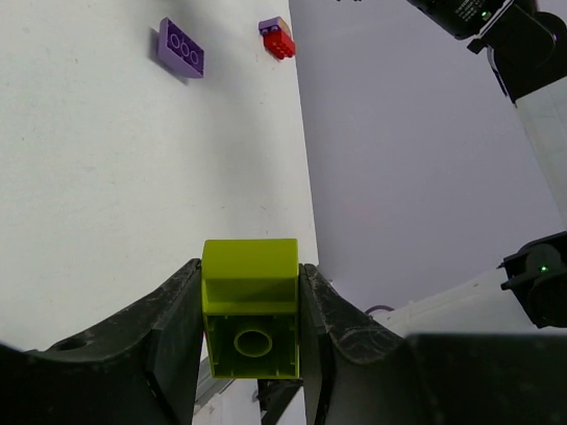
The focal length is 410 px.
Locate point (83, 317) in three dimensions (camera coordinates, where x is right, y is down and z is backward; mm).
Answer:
(-149, 78, -295)

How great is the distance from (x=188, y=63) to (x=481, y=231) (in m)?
0.616

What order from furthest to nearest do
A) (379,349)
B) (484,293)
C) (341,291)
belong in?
1. (341,291)
2. (484,293)
3. (379,349)

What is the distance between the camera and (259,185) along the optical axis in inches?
23.59

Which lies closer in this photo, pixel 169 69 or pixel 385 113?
pixel 169 69

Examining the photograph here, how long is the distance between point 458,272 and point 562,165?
17.13 inches

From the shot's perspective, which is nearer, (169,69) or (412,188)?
(169,69)

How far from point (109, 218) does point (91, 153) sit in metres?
0.053

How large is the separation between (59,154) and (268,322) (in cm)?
22.9

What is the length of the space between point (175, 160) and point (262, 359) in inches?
12.13

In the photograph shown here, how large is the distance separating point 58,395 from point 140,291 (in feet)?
1.068

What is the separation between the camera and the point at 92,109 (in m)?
0.319

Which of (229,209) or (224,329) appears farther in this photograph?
(229,209)

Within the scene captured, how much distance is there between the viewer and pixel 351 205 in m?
0.848

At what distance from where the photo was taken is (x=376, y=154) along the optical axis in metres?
0.821

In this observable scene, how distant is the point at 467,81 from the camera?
754 millimetres

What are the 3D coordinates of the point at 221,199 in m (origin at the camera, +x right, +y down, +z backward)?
(-0.075, -0.016, -0.495)

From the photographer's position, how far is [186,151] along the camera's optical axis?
43.4 centimetres

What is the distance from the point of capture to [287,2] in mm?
779

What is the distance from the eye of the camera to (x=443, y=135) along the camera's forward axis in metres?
0.777

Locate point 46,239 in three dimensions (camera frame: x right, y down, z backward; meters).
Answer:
(-0.163, 0.018, -0.272)

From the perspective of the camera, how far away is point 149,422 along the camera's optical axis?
74 millimetres

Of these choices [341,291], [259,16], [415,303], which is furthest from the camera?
[341,291]
